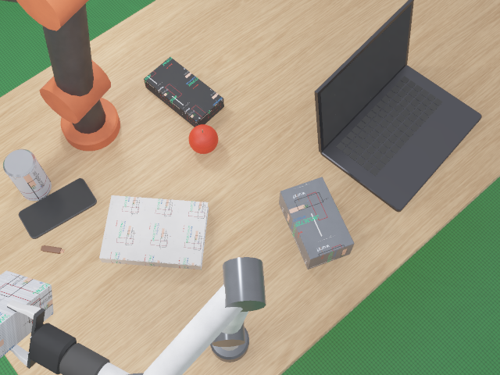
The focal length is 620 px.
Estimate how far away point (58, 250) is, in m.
1.307
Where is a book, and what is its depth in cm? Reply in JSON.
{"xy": [155, 232], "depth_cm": 130.4}
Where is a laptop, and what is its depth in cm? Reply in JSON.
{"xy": [388, 116], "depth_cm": 144.7}
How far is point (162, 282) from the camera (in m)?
1.284
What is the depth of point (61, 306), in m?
1.261
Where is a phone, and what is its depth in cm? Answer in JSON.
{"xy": [57, 208], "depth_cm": 134.8}
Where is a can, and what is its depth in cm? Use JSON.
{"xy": [27, 174], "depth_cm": 126.2}
